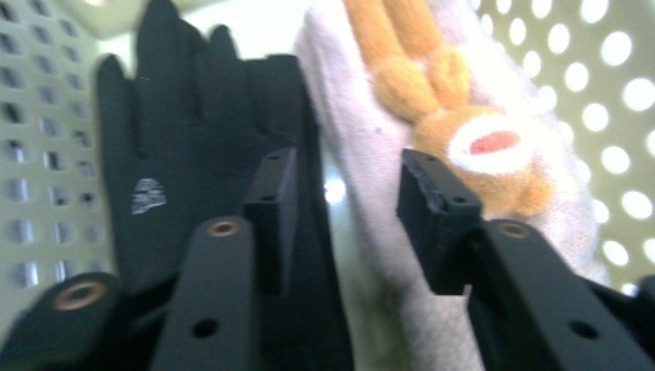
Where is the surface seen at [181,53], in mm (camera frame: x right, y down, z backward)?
(-67, -60, -152)

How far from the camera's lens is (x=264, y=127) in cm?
13.7

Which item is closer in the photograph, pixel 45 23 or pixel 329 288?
pixel 329 288

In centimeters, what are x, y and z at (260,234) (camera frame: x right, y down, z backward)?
(-1.6, 1.1, -8.0)

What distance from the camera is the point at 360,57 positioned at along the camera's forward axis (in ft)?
0.448

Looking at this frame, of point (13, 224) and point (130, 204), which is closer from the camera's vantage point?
point (13, 224)

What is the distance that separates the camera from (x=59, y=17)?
163mm

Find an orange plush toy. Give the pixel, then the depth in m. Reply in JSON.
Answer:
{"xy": [465, 130], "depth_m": 0.102}

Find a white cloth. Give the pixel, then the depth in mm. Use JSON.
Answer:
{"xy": [363, 147], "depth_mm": 128}

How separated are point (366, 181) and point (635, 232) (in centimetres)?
8.7

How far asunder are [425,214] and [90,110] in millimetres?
169

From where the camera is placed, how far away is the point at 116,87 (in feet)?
0.495

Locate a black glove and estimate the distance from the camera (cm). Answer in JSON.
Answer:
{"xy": [176, 130], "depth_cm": 13.9}

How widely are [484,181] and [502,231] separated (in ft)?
0.101

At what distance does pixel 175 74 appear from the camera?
0.485 ft

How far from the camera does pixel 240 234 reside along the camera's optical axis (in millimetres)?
73

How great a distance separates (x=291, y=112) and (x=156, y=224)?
6.9 centimetres

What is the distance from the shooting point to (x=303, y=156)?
13.9 cm

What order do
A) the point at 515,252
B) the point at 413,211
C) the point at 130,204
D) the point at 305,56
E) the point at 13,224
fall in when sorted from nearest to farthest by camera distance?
the point at 515,252, the point at 413,211, the point at 13,224, the point at 130,204, the point at 305,56

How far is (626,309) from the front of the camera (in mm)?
60
